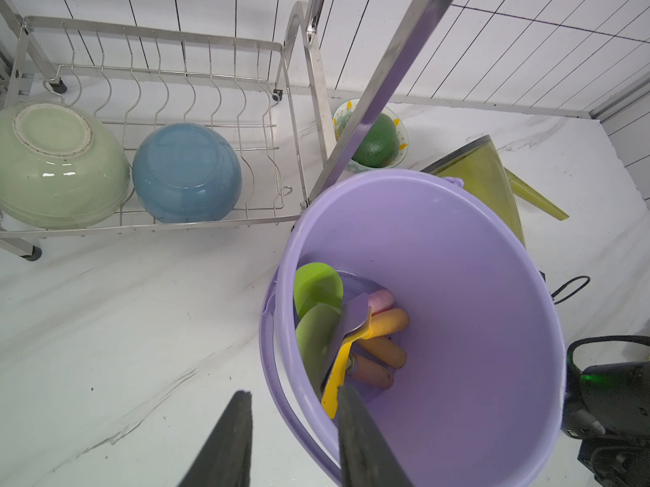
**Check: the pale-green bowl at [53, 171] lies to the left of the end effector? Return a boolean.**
True

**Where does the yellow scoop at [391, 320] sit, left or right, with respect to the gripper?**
Right

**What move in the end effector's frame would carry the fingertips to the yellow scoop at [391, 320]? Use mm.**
Right by 120 millimetres / down by 122 millimetres / forward by 177 millimetres

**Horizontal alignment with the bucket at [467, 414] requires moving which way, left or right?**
Right

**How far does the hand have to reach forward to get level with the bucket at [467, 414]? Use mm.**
80 millimetres

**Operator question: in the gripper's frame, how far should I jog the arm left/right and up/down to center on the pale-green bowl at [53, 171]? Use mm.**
Left by 186 millimetres / up by 38 millimetres

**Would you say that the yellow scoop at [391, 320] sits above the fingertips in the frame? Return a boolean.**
True

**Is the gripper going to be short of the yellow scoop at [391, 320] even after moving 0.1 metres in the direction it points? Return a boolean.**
True

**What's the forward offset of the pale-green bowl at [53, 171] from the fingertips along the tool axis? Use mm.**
158 millimetres

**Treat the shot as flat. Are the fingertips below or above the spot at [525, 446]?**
Above

